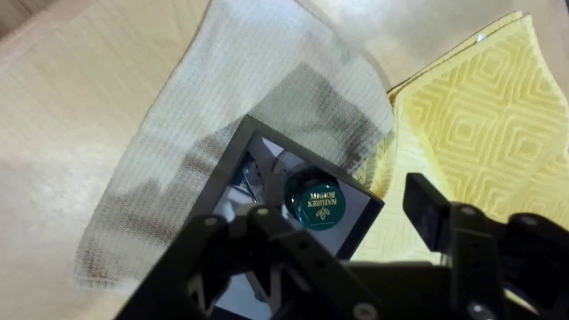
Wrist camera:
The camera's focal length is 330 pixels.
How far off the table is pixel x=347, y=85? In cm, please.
2.2 centimetres
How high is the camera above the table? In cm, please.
33.9 centimetres
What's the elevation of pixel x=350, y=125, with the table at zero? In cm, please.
1.9 centimetres
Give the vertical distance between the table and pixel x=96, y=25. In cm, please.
0.0 centimetres
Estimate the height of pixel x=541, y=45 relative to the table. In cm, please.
0.0 centimetres
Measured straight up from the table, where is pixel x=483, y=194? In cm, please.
1.7 centimetres
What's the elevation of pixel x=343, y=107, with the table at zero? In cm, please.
2.1 centimetres
